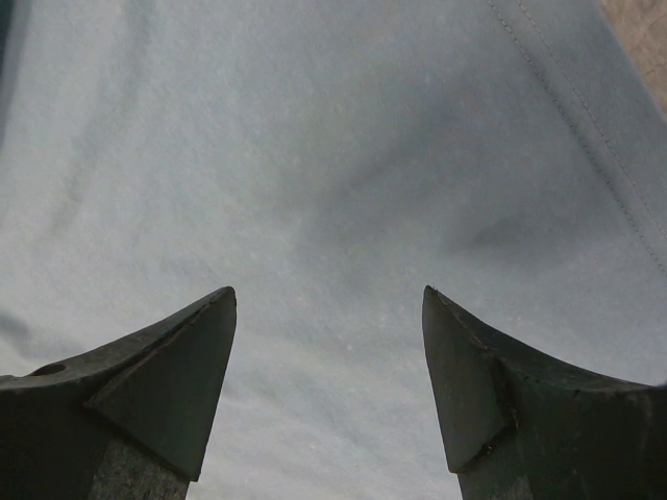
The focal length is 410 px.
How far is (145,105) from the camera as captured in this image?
0.569 feet

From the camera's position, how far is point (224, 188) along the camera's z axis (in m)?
0.180

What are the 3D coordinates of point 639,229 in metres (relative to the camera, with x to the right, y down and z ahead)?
(0.108, -0.007, 0.148)

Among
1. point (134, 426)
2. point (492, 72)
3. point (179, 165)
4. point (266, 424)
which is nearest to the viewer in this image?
point (134, 426)

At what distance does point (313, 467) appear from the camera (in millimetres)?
237

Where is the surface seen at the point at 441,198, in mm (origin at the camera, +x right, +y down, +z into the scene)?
(39, -19, 160)

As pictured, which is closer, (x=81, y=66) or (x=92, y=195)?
(x=81, y=66)

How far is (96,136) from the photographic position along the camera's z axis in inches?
7.28

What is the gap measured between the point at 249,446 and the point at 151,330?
0.564ft

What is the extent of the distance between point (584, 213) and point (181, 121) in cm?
16.4

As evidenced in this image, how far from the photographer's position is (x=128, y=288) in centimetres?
21.6

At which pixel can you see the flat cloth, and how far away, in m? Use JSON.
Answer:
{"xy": [334, 156], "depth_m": 0.164}

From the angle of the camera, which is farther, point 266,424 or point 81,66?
point 266,424

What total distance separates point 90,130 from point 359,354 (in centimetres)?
16.2

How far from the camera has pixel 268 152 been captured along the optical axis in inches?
6.65

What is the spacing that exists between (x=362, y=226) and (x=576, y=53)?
0.314 feet

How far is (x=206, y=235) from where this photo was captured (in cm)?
19.2

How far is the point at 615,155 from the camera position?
0.140m
